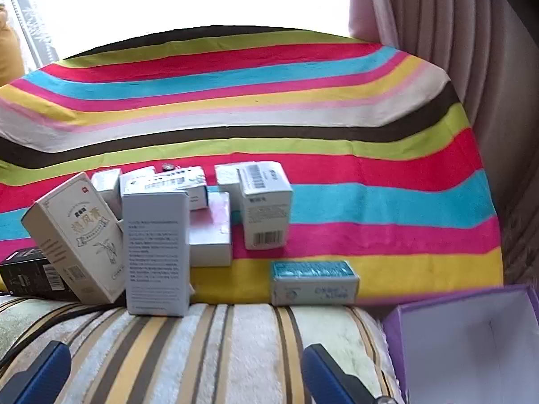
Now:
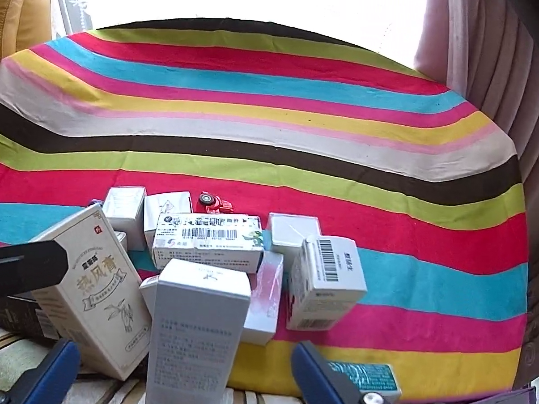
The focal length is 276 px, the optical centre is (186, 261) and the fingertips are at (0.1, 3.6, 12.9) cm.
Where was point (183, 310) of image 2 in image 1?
[142, 212]
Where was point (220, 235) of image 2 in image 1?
[172, 182]
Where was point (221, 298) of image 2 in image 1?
[165, 197]
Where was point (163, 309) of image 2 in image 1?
[128, 215]
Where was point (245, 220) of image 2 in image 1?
[190, 170]
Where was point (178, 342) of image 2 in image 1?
[142, 238]
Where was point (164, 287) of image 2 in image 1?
[127, 199]
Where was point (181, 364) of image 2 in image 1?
[148, 258]
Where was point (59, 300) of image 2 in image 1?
[59, 241]
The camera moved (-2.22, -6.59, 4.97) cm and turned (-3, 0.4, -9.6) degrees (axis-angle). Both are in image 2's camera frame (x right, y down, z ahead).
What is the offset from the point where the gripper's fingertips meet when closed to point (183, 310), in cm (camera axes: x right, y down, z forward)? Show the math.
Match in image 1: (142, 212)
Lens distortion: small
With the camera's turn undone = (142, 212) rotated by (3, -0.4, 9.6) degrees = (150, 190)
Shift in y = 190 - 310 = -120 px
Pixels from centre = 190 - 261 = -71 px
Depth = (focal length × move down - pixels from centre × move ahead) / shift = (276 × (-6.59) - (-71) × 4.97) / (-120) = (-1818.84 - (-352.87)) / (-120) = -1465.97 / (-120) = 12.2 cm
Right of the camera = (x - centre x) × depth / focal length = (183 - 186) × 12.2 / 276 = -0.1 cm
Down from the camera = (y - centre y) × depth / focal length = (310 - 261) × 12.2 / 276 = 2.2 cm
Offset = (right, down, depth) - fingertips = (-0.1, 2.2, 12.2) - (0.1, 3.6, 12.9) = (-0.2, -1.4, -0.7) cm
Would closing now pinch that exact spot? maybe
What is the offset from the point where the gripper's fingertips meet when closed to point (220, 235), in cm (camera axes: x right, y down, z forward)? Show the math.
Match in image 1: (172, 182)
Lens distortion: small
With the camera's turn undone = (172, 182) rotated by (3, -0.4, 9.6) degrees = (185, 165)
Shift in y = 165 - 235 = -70 px
Pixels from centre = 165 - 261 = -96 px
Depth = (focal length × move down - pixels from centre × move ahead) / shift = (276 × (-6.59) - (-96) × 4.97) / (-70) = (-1818.84 - (-477.12)) / (-70) = -1341.72 / (-70) = 19.2 cm
Right of the camera = (x - centre x) × depth / focal length = (220 - 186) × 19.2 / 276 = 2.4 cm
Down from the camera = (y - centre y) × depth / focal length = (235 - 261) × 19.2 / 276 = -1.8 cm
Offset = (right, down, depth) - fingertips = (2.4, -1.8, 19.2) - (0.1, 3.6, 12.9) = (2.3, -5.4, 6.3) cm
Would closing now pinch that exact spot? no
